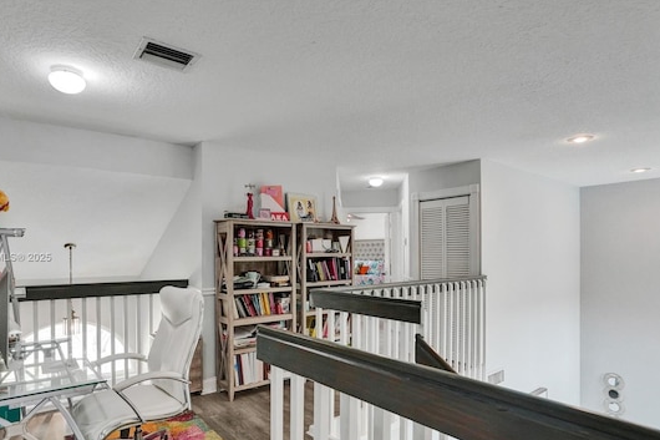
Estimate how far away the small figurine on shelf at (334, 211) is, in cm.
447.3
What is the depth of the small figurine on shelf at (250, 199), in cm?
385.6
